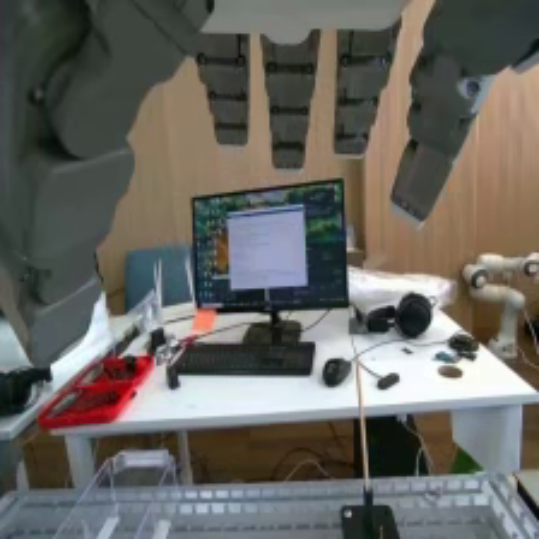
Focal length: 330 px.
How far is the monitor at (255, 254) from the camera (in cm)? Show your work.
Real size ≈ 52.4 cm
Endpoints: (196, 258), (345, 250)
Size in pixels = √((345 − 196)² + (258 − 250)²) = 149 px
Distance = focal length × real size / size in pixels = 330 × 52.4 / 149 = 116.1 cm
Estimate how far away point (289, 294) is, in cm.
112.3
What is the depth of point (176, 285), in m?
2.547
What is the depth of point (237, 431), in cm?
201.9
